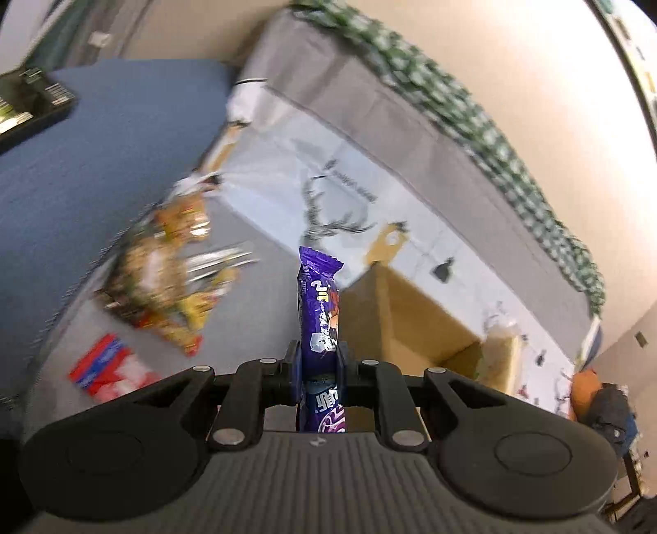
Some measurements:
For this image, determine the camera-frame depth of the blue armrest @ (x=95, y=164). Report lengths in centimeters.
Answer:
About 17.8 cm.
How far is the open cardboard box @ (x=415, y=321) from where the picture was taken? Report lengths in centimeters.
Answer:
About 50.0 cm.
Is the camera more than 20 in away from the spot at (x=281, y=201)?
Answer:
Yes.
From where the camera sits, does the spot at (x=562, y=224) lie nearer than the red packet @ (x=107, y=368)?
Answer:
No.
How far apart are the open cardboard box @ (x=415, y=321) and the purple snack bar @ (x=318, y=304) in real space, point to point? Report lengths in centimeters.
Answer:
About 38.4 cm.
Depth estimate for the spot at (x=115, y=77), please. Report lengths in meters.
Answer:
About 0.216 m.
